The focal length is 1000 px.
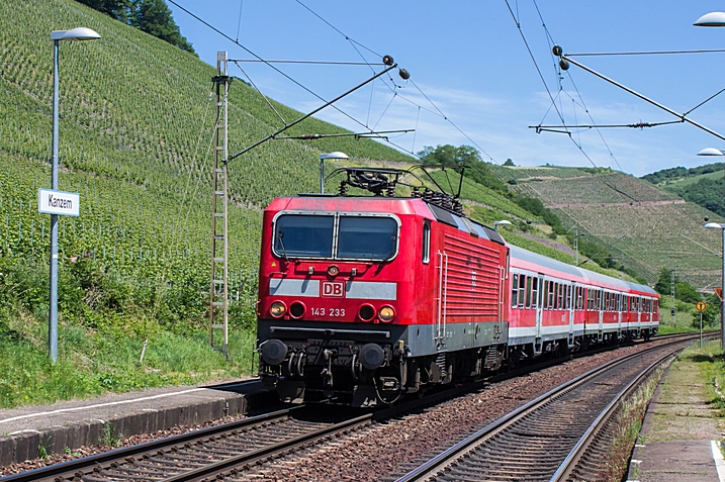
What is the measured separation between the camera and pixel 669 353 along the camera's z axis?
4623 cm

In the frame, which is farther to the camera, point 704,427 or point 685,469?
point 704,427

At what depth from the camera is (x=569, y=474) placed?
1137 cm

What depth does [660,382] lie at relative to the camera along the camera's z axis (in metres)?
26.4

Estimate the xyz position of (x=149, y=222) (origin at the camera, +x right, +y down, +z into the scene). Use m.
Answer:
(-9.61, -0.82, 44.93)

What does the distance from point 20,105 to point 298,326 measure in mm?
59639

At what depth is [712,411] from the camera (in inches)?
728

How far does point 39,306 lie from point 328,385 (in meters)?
7.87

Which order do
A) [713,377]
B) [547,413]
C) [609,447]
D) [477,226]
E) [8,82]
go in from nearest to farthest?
[609,447], [547,413], [477,226], [713,377], [8,82]

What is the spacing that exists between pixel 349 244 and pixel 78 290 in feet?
31.6

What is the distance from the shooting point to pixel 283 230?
633 inches

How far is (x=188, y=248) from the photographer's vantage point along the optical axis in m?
40.3

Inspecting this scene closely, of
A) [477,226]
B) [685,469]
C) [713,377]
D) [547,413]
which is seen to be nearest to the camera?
[685,469]

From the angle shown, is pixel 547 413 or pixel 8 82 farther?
pixel 8 82

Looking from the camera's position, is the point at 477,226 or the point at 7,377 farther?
the point at 477,226

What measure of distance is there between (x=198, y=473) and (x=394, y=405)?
7556mm

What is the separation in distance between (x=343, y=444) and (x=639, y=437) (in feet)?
14.3

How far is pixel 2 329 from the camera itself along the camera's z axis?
60.7 ft

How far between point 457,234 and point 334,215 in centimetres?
350

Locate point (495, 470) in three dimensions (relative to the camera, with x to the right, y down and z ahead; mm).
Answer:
(1578, 2715, 11838)

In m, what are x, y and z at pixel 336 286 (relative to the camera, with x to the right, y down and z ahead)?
(-0.41, 0.71, 15.54)

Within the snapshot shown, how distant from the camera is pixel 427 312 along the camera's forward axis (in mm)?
16264

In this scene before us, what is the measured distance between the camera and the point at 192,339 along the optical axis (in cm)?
2512
